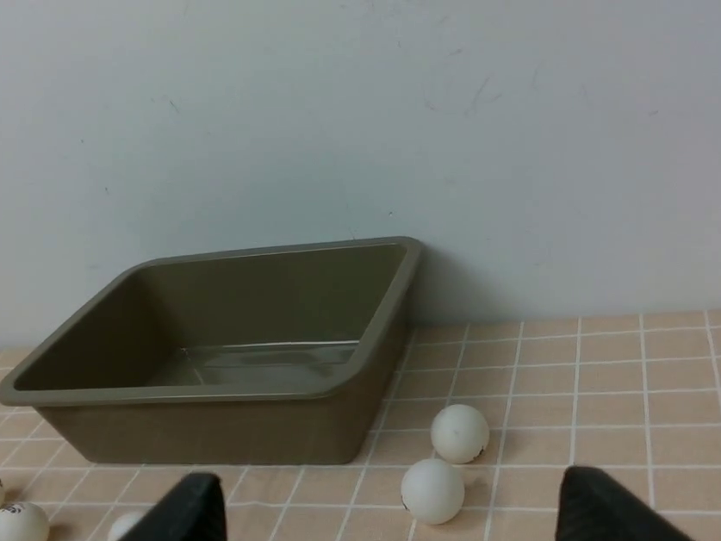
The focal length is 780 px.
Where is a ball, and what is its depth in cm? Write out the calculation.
Pixel: (432, 485)
Edges: (432, 458), (432, 524)
Apparent span = 524 - 458 = 66 px
Actual span ~ 3.9 cm
Distance from the camera = focal length * actual span / apparent span = 780 * 3.9 / 66 = 46.1 cm
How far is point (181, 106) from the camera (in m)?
0.661
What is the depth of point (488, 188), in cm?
62.3
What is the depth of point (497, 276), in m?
0.666
